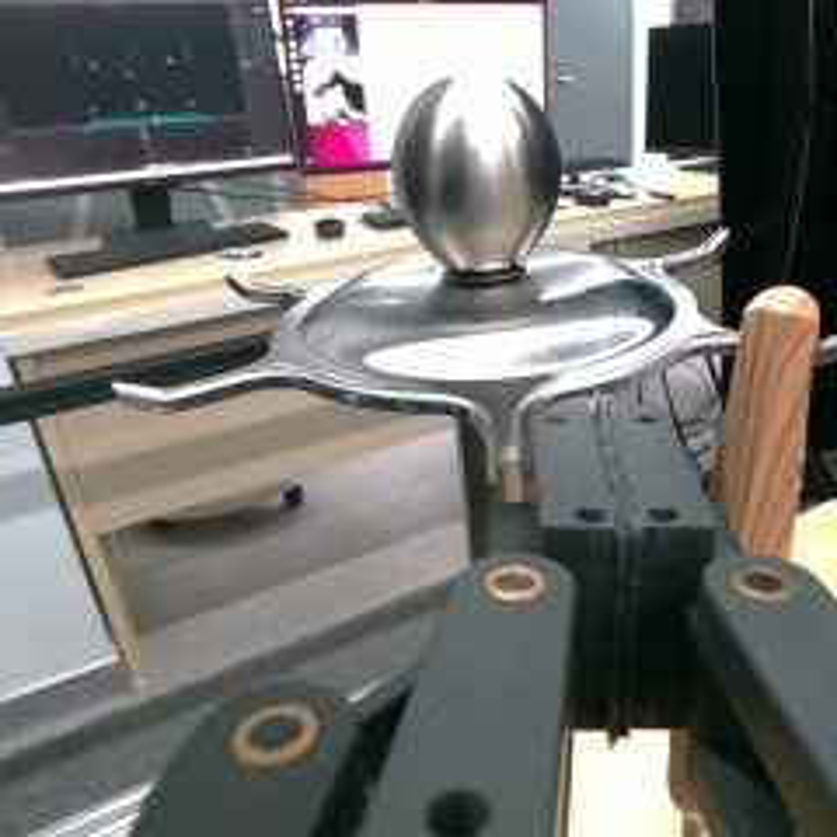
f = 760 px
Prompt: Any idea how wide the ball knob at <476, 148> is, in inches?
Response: roughly 1.3in

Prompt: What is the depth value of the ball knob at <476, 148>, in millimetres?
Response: roughly 137mm

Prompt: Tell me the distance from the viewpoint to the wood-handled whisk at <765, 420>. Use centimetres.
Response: roughly 13.9cm

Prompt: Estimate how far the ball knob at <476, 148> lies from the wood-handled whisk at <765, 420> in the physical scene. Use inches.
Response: roughly 2.9in

